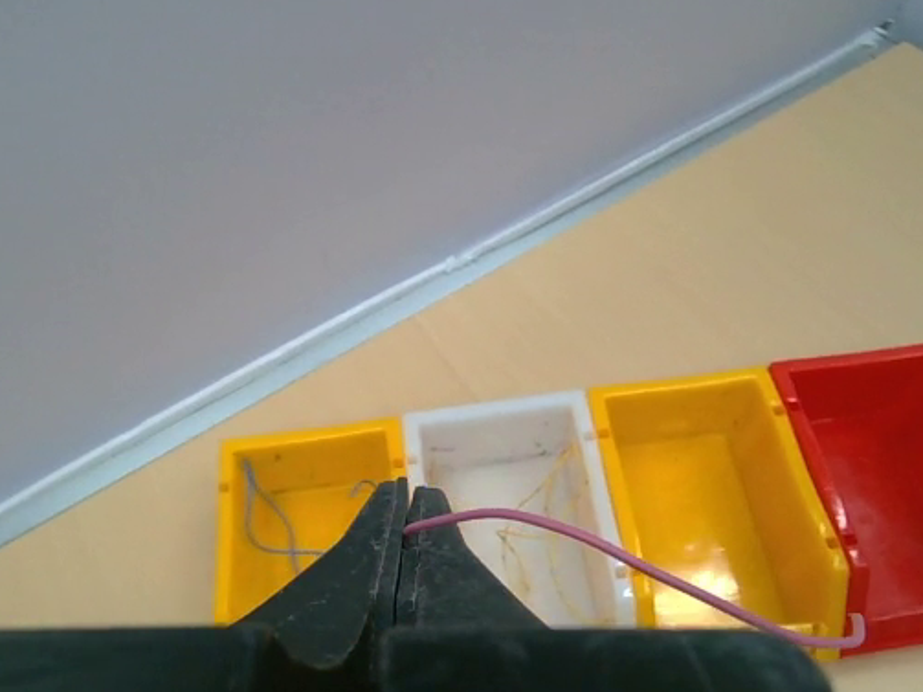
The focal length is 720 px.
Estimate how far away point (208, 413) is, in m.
0.577
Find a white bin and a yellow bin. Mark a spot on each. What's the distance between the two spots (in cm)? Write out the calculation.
White bin: pixel (522, 454), depth ≈ 51.9 cm
Yellow bin: pixel (718, 505), depth ≈ 50.2 cm
Offset across the image ≈ 14.0 cm
Depth offset = 51.9 - 50.2 = 1.7 cm
Total distance = √(offset across the image² + depth offset²) = √(14.0² + 1.7²) = 14.1 cm
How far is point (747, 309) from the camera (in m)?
0.584
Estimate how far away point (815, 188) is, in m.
0.642
